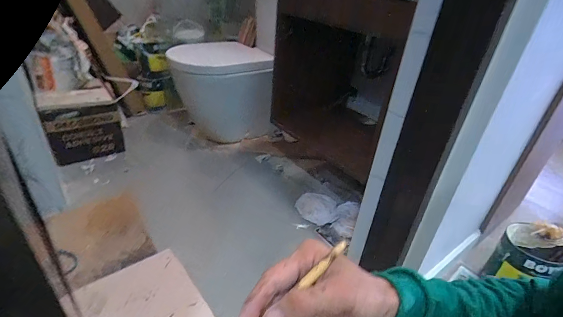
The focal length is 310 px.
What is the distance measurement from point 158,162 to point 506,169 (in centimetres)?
139.7

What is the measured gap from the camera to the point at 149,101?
70.17 inches

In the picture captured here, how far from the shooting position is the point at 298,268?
249mm

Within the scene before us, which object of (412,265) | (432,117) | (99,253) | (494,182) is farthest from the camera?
(494,182)

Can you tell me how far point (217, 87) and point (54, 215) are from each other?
32.03 inches

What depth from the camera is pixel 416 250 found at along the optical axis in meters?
1.052

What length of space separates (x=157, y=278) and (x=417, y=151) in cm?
83.8

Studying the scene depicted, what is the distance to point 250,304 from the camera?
9.26 inches

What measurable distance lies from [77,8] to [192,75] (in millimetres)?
552

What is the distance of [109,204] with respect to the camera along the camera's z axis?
1.138 metres

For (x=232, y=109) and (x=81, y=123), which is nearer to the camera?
(x=81, y=123)

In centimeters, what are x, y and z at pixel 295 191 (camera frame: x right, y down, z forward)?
(6.3, 14.7, 138.7)

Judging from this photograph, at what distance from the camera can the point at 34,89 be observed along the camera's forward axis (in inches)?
49.12

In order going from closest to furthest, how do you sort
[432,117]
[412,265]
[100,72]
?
1. [432,117]
2. [412,265]
3. [100,72]

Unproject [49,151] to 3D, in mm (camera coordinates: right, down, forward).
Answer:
(-930, -29, 1228)

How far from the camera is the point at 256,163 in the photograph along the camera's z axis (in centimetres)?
144.0

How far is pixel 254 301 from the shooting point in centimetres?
23.6

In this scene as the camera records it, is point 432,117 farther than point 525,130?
No

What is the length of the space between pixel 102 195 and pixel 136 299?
53.0 cm

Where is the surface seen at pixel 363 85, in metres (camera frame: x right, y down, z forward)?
(0.269, -0.241, 1.004)

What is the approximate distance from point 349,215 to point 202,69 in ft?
2.917

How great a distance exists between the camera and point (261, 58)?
1498 mm

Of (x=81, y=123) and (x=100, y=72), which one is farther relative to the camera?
(x=100, y=72)
